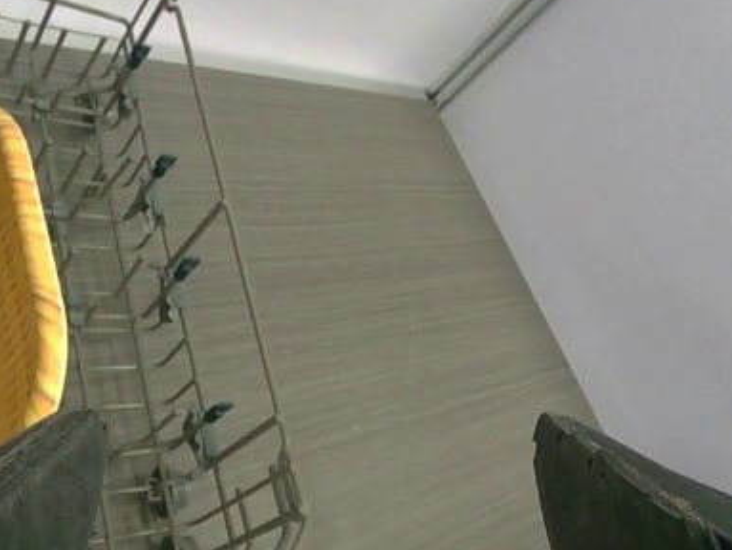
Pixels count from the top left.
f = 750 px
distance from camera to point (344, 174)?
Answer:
It's 33.5 inches away.
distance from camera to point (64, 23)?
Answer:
It's 26.4 inches away.
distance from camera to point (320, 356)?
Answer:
It's 26.9 inches away.
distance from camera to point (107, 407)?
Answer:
It's 20.7 inches away.
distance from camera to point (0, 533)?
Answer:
It's 3.8 inches away.
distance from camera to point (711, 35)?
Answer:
It's 33.2 inches away.
